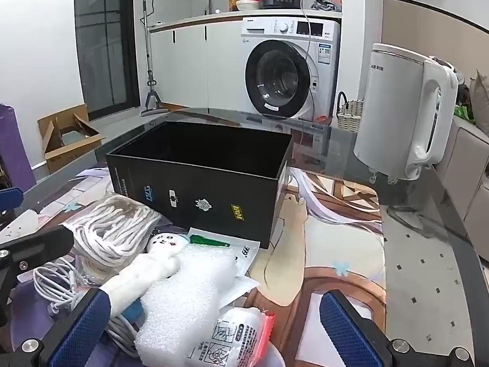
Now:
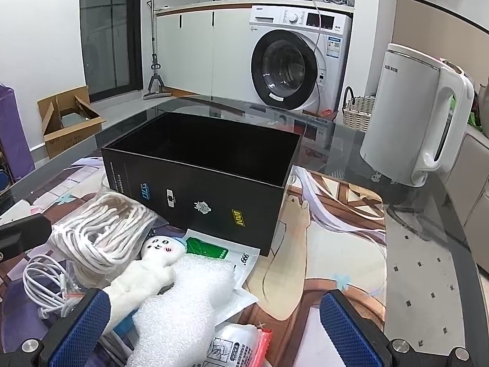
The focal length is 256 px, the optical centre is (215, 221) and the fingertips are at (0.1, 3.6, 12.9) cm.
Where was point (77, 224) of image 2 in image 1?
[86, 221]
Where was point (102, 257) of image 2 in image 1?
[111, 249]
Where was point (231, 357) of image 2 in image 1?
[236, 338]
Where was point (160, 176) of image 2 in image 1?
[163, 178]
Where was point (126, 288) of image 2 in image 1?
[134, 275]
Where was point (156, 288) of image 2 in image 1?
[162, 274]
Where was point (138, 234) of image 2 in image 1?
[143, 231]
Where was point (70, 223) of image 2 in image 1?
[79, 221]
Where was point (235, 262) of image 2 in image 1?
[237, 255]
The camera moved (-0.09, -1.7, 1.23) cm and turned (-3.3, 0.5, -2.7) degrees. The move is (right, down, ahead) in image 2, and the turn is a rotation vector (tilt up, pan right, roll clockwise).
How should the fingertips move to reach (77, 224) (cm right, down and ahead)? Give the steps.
Match in image 1: (86, 221)
Lens distortion: significant, but it mostly cancels in the depth
With the camera's turn undone = (86, 221) rotated by (3.3, -0.5, 2.7) degrees = (83, 200)
Parallax in y = 200 - 224 = -24 px
Pixels from centre = 200 - 221 = -21 px
Depth = (focal length · move down - pixels from centre · move ahead) / parallax = (256 · (-1.7) - (-21) · 1.23) / (-24) = (-435.2 - (-25.83)) / (-24) = -409.37 / (-24) = 17.1 cm
Right of the camera ≈ -10.4 cm
Down from the camera ≈ 0.2 cm
Offset = (right, down, depth) - fingertips = (-10.4, 0.2, 17.1) - (0.1, 3.6, 12.9) = (-10.5, -3.4, 4.2) cm
Would closing now pinch that exact spot? no
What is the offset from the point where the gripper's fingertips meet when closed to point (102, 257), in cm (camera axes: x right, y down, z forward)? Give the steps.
Match in image 1: (111, 249)
Lens distortion: small
With the camera's turn undone = (111, 249) rotated by (3.3, -0.5, 2.7) degrees = (108, 229)
Parallax in y = 229 - 257 = -28 px
Pixels from centre = 229 - 221 = 8 px
Depth = (focal length · move down - pixels from centre · move ahead) / parallax = (256 · (-1.7) - 8 · 1.23) / (-28) = (-435.2 - 9.84) / (-28) = -445.04 / (-28) = 15.9 cm
Right of the camera ≈ -7.6 cm
Down from the camera ≈ 2.4 cm
Offset = (right, down, depth) - fingertips = (-7.6, 2.4, 15.9) - (0.1, 3.6, 12.9) = (-7.7, -1.2, 3.0) cm
Would closing now pinch that exact spot? no
